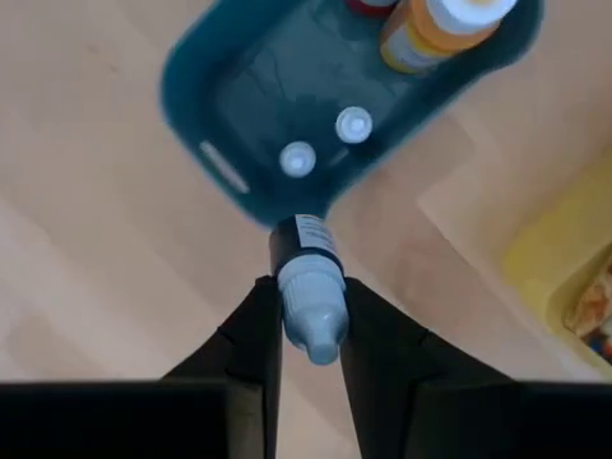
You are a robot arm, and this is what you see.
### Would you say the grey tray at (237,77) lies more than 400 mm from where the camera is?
No

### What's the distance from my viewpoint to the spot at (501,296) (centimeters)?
26.4 cm

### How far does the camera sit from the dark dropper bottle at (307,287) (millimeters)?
94 mm

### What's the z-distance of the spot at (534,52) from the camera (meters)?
0.231 m

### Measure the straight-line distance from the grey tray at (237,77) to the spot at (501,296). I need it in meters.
0.207 m

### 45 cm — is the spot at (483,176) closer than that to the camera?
Yes

